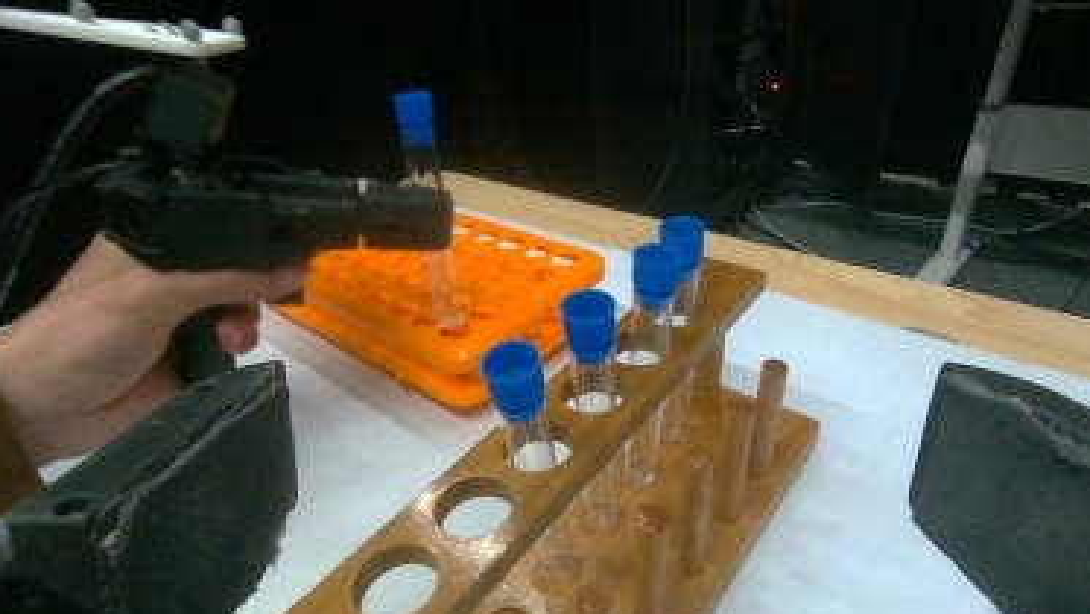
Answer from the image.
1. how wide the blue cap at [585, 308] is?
1.4 cm
